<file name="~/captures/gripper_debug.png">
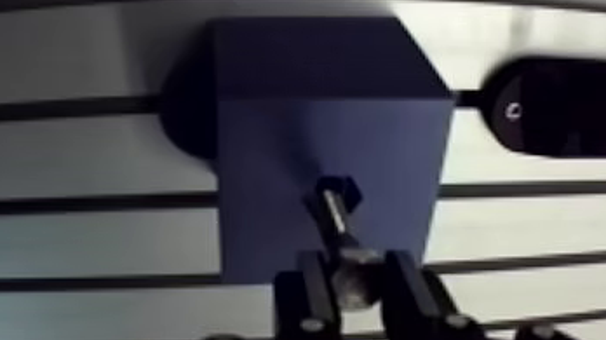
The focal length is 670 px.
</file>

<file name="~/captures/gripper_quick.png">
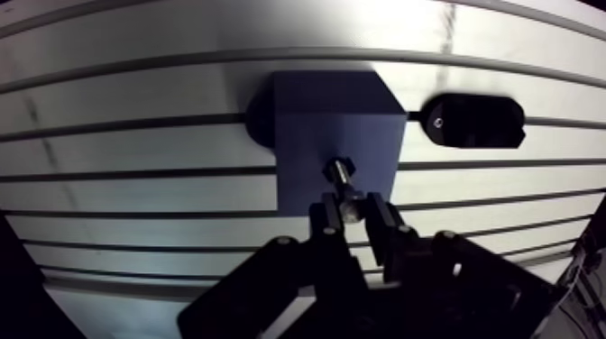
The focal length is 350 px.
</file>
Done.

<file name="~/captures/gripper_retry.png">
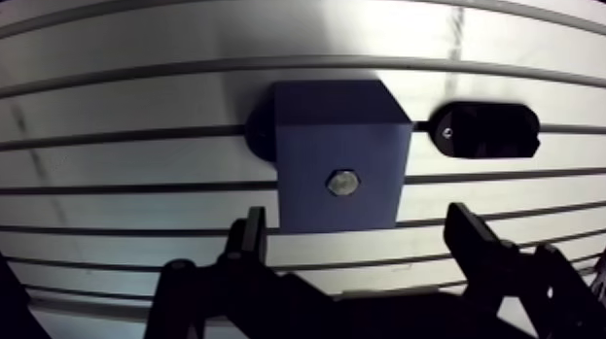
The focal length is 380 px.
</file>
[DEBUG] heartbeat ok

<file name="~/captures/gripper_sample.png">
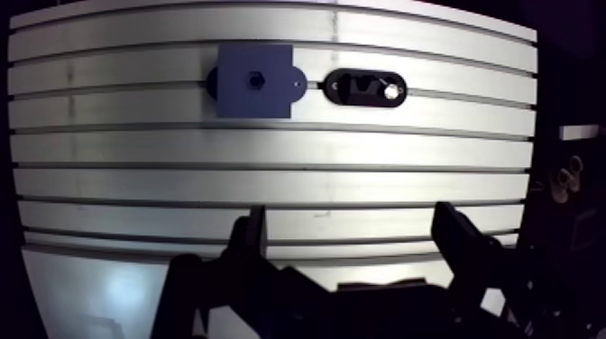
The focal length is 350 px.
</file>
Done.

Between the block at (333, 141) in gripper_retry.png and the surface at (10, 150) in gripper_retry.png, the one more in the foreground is the block at (333, 141) in gripper_retry.png.
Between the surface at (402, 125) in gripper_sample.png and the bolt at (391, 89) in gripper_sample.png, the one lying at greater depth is the surface at (402, 125) in gripper_sample.png.
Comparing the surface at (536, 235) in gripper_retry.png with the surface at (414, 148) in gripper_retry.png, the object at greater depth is the surface at (536, 235) in gripper_retry.png.
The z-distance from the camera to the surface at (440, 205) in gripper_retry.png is 322 millimetres.
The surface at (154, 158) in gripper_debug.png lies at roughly 286 millimetres from the camera.
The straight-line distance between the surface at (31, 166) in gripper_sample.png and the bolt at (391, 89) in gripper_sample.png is 499 millimetres.
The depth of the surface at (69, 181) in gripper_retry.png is 280 millimetres.
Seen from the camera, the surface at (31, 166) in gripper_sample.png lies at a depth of 403 millimetres.
